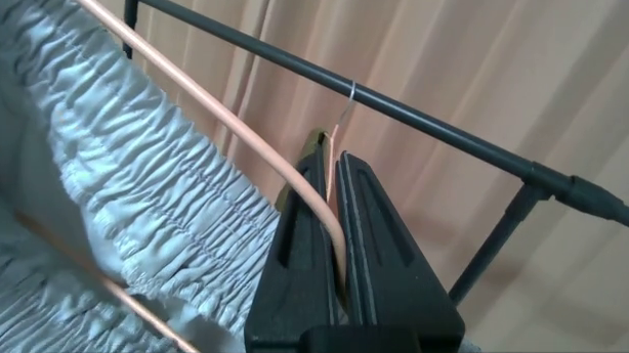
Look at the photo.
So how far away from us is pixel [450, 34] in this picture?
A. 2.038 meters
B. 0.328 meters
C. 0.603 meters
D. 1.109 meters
C

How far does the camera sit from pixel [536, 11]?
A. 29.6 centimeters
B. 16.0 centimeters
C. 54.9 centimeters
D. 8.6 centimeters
C

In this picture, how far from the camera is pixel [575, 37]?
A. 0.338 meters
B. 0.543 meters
B

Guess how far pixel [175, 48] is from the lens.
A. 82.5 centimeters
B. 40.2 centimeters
A

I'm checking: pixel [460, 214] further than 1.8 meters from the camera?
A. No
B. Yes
A

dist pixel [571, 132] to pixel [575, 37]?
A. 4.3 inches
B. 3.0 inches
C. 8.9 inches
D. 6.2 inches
D

